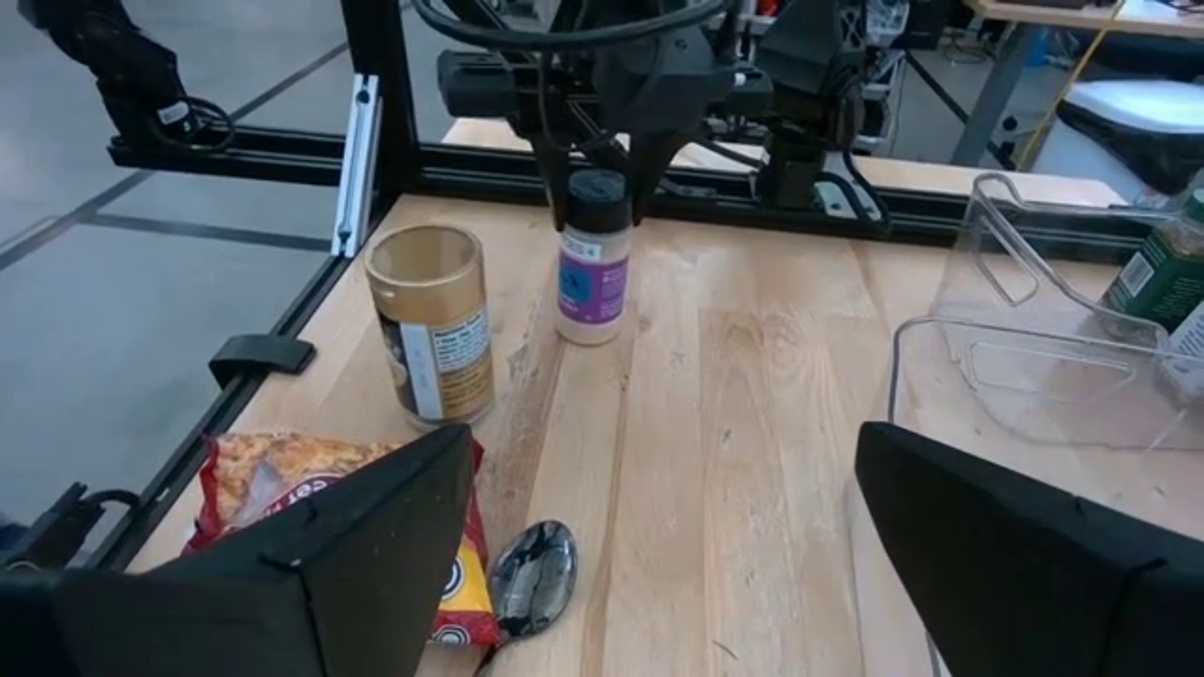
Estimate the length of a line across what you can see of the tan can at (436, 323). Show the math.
Real span: about 5.2 cm
Edges: (382, 328), (485, 319)
Apparent span = sqrt((485 - 382)^2 + (328 - 319)^2) = 103 px
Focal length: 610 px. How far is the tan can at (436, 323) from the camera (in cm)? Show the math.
Distance = focal length * real span / apparent span = 610 * 5.2 / 103 = 30.8 cm
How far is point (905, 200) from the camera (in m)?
0.58
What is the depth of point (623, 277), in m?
0.40
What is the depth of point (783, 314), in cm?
46.6
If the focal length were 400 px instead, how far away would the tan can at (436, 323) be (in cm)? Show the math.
Distance = focal length * real span / apparent span = 400 * 5.2 / 103 = 20.2 cm
